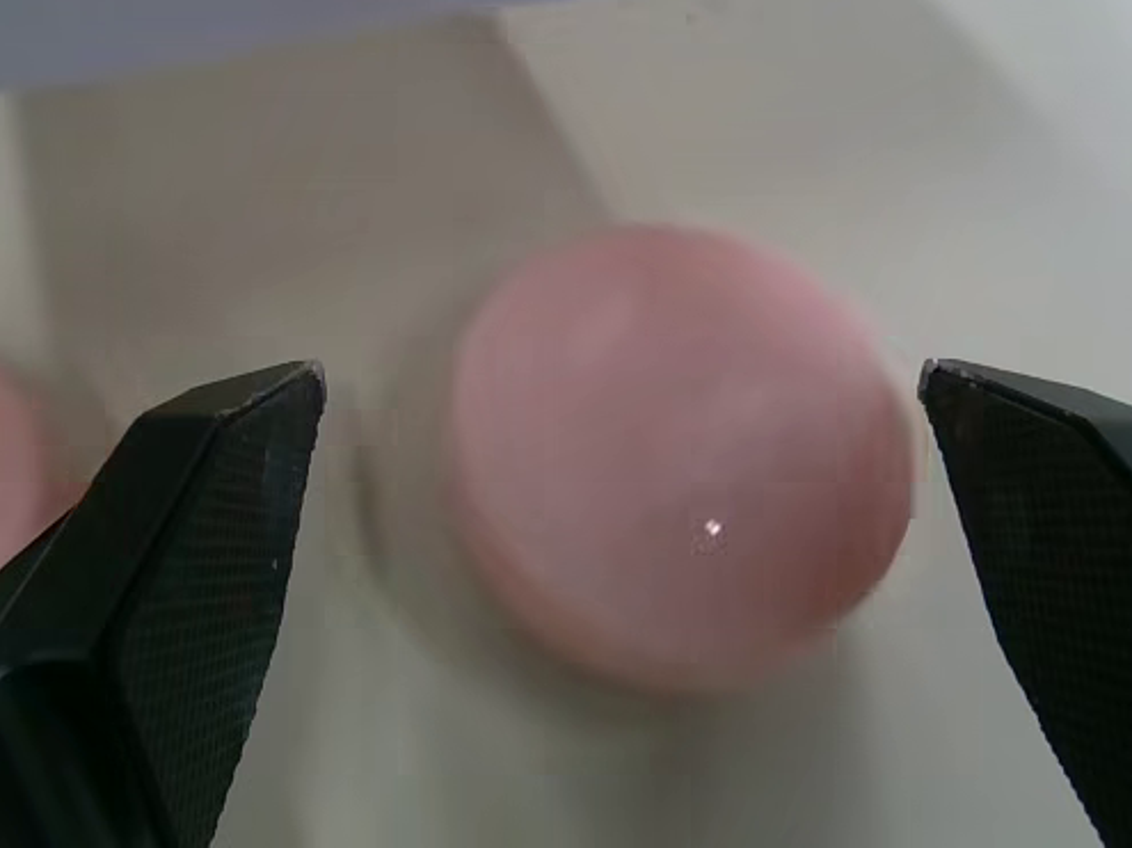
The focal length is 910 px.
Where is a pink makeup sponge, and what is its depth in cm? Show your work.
Pixel: (684, 442)
Edges: (521, 270), (822, 632)
Apparent span = √((822 - 521)² + (632 - 270)²) = 471 px
True span ≈ 5.5 cm
Distance from the camera = focal length × true span / apparent span = 910 × 5.5 / 471 = 10.6 cm
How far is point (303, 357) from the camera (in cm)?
11.0
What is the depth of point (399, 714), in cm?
9.2
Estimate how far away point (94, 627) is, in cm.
5.7
